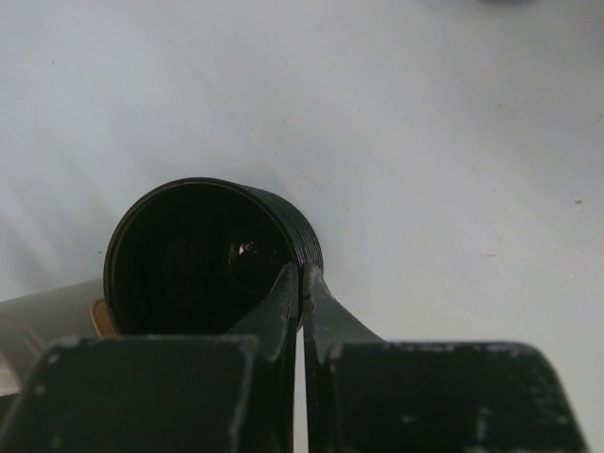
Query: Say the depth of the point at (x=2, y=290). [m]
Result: ~0.342m
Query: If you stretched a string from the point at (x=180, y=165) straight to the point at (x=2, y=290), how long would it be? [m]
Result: ~0.214m
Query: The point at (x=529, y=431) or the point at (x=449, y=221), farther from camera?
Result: the point at (x=449, y=221)
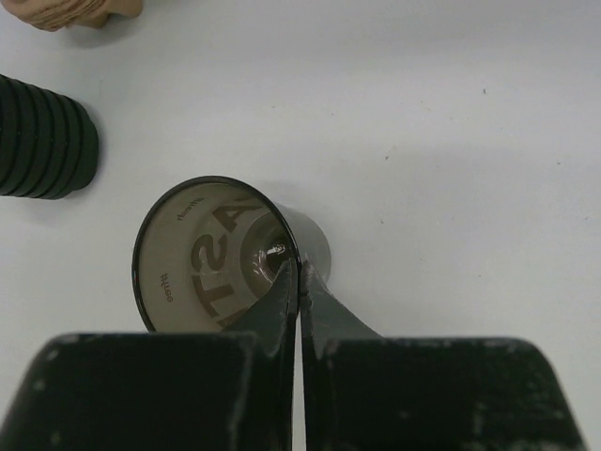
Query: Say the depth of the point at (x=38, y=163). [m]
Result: ~0.267m
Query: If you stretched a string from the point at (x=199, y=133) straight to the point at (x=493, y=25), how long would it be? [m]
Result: ~0.204m
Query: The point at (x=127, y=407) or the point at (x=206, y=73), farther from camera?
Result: the point at (x=206, y=73)
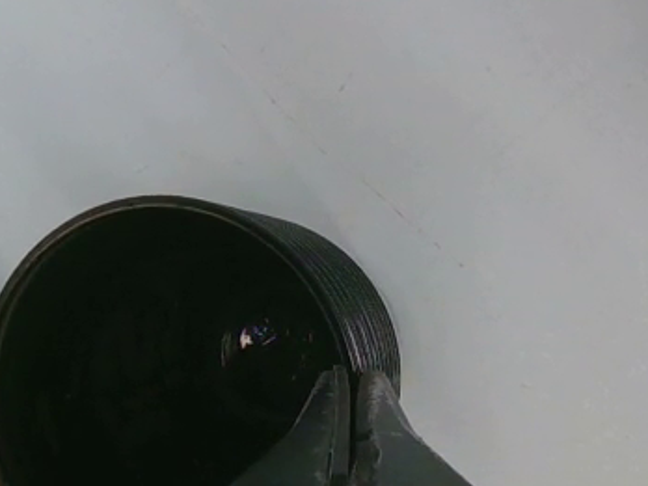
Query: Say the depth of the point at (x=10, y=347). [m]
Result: ~0.187m
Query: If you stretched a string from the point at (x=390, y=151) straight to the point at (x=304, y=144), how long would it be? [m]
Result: ~0.035m
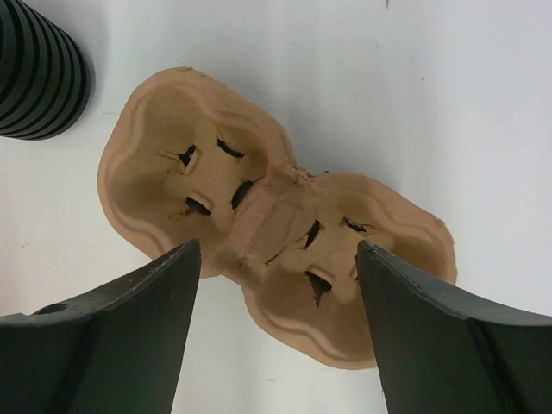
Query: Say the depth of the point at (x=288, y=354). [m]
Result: ~0.282m
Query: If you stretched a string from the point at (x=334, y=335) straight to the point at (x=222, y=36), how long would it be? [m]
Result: ~0.227m
